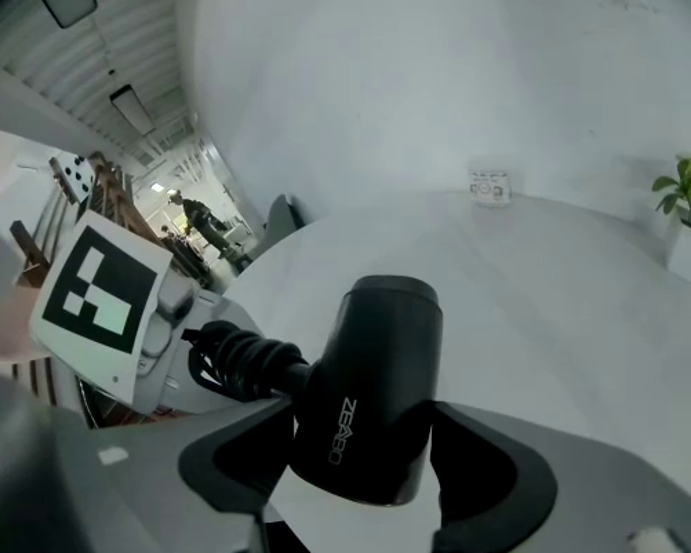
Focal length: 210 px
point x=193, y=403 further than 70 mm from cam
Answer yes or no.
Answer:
yes
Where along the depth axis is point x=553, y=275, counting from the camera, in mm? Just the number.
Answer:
183
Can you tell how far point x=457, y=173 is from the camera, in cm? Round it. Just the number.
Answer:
39
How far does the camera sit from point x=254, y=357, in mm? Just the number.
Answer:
128
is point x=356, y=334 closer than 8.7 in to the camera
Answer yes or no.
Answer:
yes
